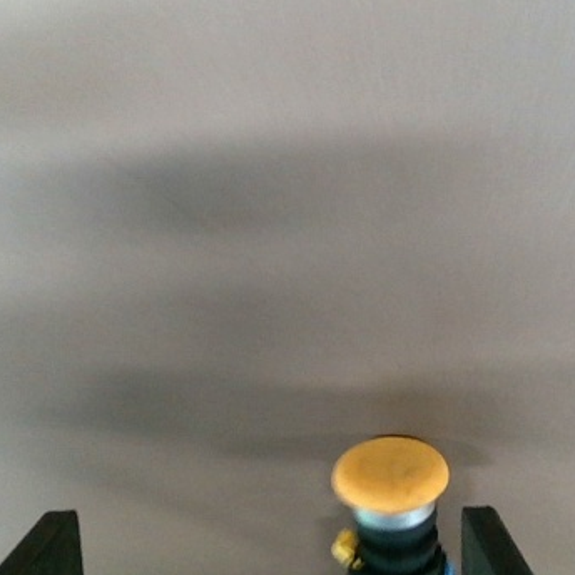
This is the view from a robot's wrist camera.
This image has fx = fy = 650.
For a straight-on approach to the button at (391, 549), what lateral and vertical repositioning does the gripper need first?
Answer:
Slide 3.8 centimetres to the right and 3.9 centimetres down.
how much further does the gripper need to advance to be level with the button at (391, 549)
Answer:
The button at (391, 549): 5.5 centimetres.
